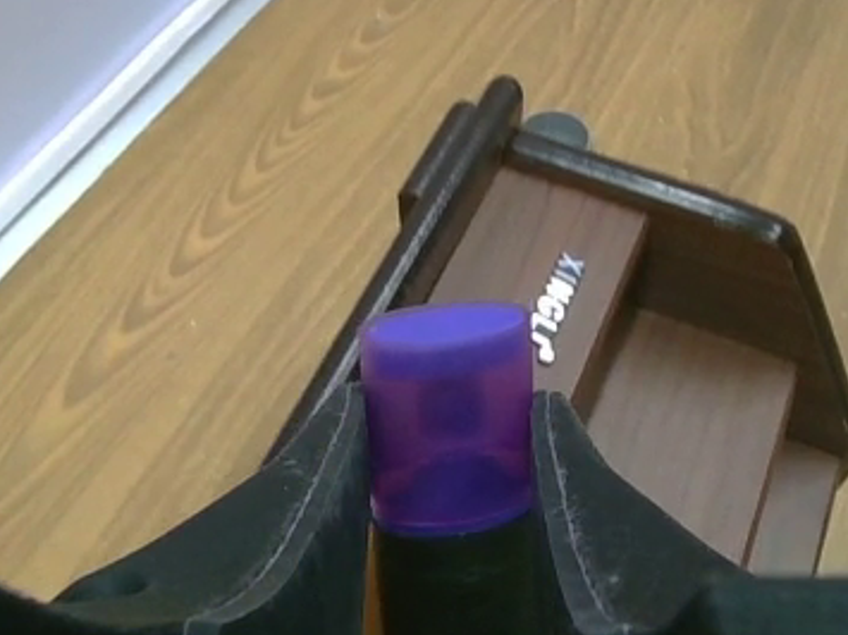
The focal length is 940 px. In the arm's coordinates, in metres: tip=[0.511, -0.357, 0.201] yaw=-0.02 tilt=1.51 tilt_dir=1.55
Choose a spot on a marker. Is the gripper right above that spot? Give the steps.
Marker: at (445, 368)
Spot straight below the gripper: (455, 413)
Offset right in the picture: about 0.000 m
Offset up in the picture: about -0.005 m (measured parallel to the ground, though from here the point appears above the landing spot)
Picture right, in the arm's axes = (cos(yaw), sin(yaw)) = (cos(-0.02), sin(-0.02)) = (1.000, -0.020)
Picture up, in the arm's axes = (-sin(yaw), cos(yaw)) = (0.020, 1.000)
Move = offset right * picture right + offset up * picture up = 0.000 * (1.000, -0.020) + (-0.005) * (0.020, 1.000) = (0.000, -0.005) m
New position = tip + move = (0.511, -0.357) + (0.000, -0.005) = (0.511, -0.362) m
Distance to move = sqrt(0.000^2 + (-0.005)^2) = 0.005 m
Lined up (within 0.02 m)? 0.005 < 0.02, so yes
